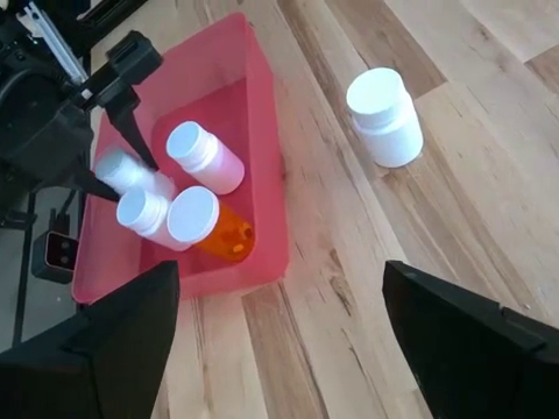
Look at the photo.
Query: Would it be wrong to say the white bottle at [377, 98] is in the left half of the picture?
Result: yes
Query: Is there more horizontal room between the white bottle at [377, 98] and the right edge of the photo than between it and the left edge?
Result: no
